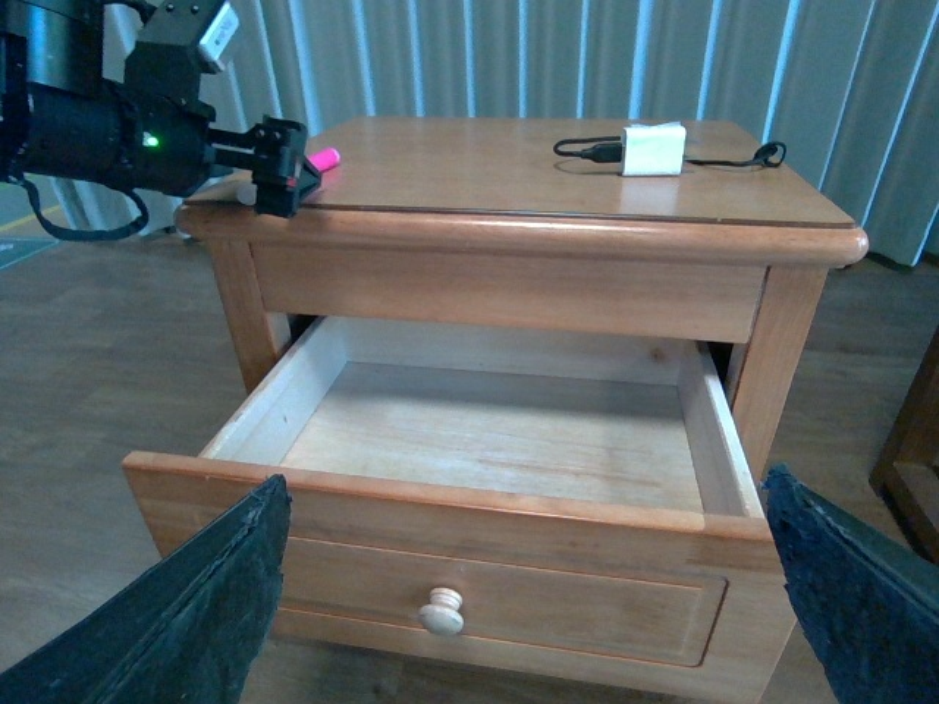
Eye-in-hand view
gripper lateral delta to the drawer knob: left 0.9 inches
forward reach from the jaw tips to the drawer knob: 4.9 inches
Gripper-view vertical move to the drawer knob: down
